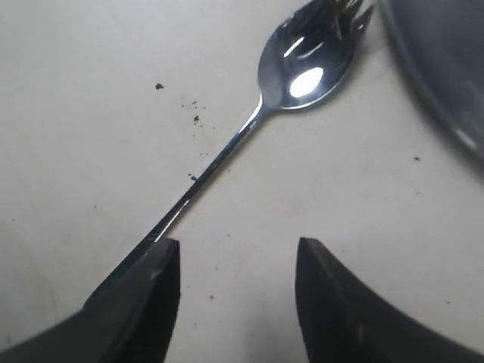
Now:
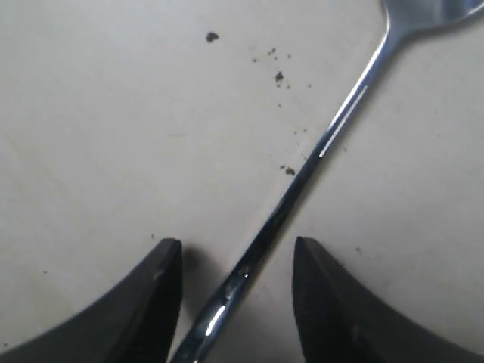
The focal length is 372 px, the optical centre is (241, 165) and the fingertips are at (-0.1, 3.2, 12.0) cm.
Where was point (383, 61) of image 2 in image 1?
[257, 121]
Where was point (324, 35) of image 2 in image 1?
[226, 99]
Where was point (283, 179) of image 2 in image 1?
[189, 182]
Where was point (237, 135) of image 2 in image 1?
[164, 149]
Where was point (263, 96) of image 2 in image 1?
[184, 128]
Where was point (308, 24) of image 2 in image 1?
[218, 91]
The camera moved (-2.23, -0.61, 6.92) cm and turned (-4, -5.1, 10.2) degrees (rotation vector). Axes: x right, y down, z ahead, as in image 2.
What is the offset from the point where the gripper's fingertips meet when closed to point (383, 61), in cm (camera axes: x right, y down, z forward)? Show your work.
Same point in image 1: (257, 121)
Lens distortion: small
Without the rotation = (257, 121) rotated by (4, 5.1, -10.2) degrees = (280, 89)
Parallax in x = 280 - 383 = -103 px
Pixels from centre = 280 - 241 = 39 px
Depth = (focal length * move right - pixels from centre * move ahead) / parallax = (372 * (-2.23) - 39 * 6.92) / (-103) = (-829.56 - 269.88) / (-103) = -1099.44 / (-103) = 10.7 cm
Right of the camera = (x - centre x) * depth / focal length = (383 - 241) * 10.7 / 372 = 4.1 cm
Down from the camera = (y - centre y) * depth / focal length = (61 - 165) * 10.7 / 372 = -3.0 cm
From the fingertips = (right, down, depth) - fingertips = (4.1, -3.0, 10.7) - (-0.1, 3.2, 12.0) = (4.2, -6.2, -1.3) cm
Is that point where the fingertips would close? no
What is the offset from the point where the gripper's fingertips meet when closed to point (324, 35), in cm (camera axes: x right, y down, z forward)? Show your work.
Same point in image 1: (226, 99)
Lens distortion: small
Without the rotation = (226, 99) rotated by (4, 5.1, -10.2) degrees = (245, 73)
Parallax in x = 245 - 324 = -79 px
Pixels from centre = 245 - 241 = 4 px
Depth = (focal length * move right - pixels from centre * move ahead) / parallax = (372 * (-2.23) - 4 * 6.92) / (-79) = (-829.56 - 27.68) / (-79) = -857.24 / (-79) = 10.9 cm
Right of the camera = (x - centre x) * depth / focal length = (324 - 241) * 10.9 / 372 = 2.4 cm
Down from the camera = (y - centre y) * depth / focal length = (35 - 165) * 10.9 / 372 = -3.8 cm
From the fingertips = (right, down, depth) - fingertips = (2.4, -3.8, 10.9) - (-0.1, 3.2, 12.0) = (2.5, -7.0, -1.1) cm
Is that point where the fingertips would close? no
